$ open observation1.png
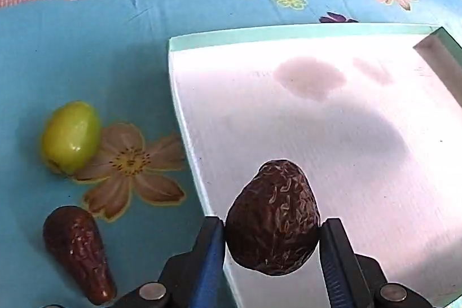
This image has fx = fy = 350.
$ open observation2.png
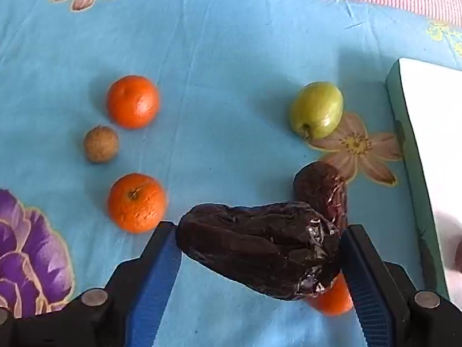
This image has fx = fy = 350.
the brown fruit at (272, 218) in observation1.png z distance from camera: 117 mm
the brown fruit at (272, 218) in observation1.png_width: 34 mm
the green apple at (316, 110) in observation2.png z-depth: 253 mm
